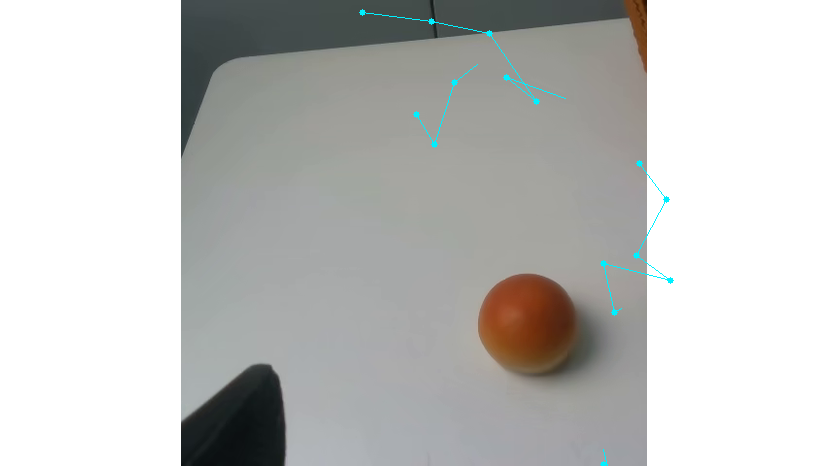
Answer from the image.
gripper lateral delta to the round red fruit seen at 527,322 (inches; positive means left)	-2.0
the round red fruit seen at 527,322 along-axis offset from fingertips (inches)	7.1
